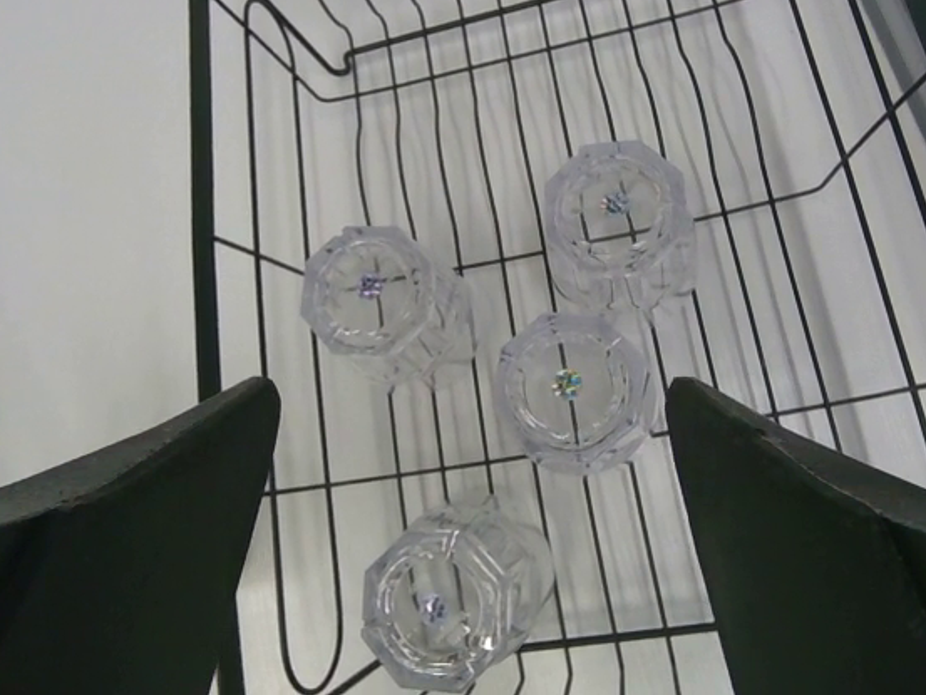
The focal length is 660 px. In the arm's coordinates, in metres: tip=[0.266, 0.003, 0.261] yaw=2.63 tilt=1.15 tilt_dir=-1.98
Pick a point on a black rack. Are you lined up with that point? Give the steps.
Black rack: at (422, 86)
Spot straight below the gripper: (543, 432)
Offset right in the image ≈ -0.091 m
Offset up in the image ≈ 0.241 m
Image right, in the arm's axes = (cos(yaw), sin(yaw)) = (cos(2.63), sin(2.63)) = (-0.872, 0.490)
Image up, in the arm's axes = (-sin(yaw), cos(yaw)) = (-0.490, -0.872)
Move = offset right × image right + offset up × image up = -0.091 × (-0.872, 0.490) + 0.241 × (-0.490, -0.872) = (-0.039, -0.255) m
Goal = tip + move = (0.266, 0.003) + (-0.039, -0.255) = (0.227, -0.252) m
Length of the move = √((-0.039)² + (-0.255)²) = 0.258 m
Lined up (within 0.02 m)? 0.258 ≥ 0.02, so no
